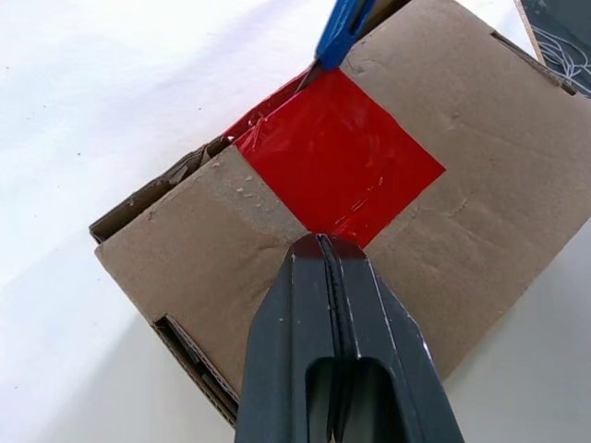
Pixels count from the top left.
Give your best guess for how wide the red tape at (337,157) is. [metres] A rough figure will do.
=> 0.05 m
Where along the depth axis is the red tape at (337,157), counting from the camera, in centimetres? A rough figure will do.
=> 11 cm
